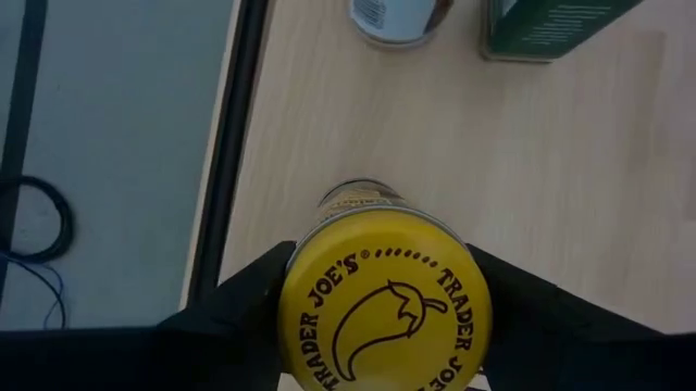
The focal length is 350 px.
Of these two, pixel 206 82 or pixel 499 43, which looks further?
pixel 206 82

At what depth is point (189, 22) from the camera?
3.635ft

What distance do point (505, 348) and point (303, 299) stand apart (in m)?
0.046

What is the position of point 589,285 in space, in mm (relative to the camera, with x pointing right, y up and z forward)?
(126, -45, 184)

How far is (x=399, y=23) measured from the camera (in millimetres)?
175

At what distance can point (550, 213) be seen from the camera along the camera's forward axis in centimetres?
18.5

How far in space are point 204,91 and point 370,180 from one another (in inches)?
43.07

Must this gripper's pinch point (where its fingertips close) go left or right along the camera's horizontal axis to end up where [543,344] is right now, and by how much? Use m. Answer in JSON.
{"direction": "right", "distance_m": 0.026}

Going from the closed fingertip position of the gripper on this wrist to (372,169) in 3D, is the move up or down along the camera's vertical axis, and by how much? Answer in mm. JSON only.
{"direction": "up", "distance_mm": 35}

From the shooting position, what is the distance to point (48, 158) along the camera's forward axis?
3.656 feet

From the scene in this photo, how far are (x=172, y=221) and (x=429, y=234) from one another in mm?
1187

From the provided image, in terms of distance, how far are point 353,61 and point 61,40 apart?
54.28 inches

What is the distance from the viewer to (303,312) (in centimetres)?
7.4

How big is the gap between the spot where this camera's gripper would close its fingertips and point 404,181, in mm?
87

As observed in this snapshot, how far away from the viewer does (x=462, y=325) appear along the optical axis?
0.075m

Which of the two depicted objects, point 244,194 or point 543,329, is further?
point 244,194

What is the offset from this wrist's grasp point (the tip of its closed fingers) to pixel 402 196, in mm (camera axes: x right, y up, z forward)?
(18, 21, 80)

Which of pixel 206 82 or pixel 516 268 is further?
pixel 206 82

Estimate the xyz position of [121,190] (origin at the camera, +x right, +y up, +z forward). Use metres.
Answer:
(-0.728, 0.027, 1.107)

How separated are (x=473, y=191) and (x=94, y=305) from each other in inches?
51.86

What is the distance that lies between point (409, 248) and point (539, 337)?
29mm

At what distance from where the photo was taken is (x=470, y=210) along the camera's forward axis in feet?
0.611

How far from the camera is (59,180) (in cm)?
111.2

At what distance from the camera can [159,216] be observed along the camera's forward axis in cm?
110.6

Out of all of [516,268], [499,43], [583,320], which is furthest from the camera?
[499,43]

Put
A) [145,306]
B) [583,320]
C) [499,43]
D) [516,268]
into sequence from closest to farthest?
[583,320] < [516,268] < [499,43] < [145,306]

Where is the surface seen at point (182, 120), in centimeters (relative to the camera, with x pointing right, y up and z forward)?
(-53.6, 25.2, 111.3)
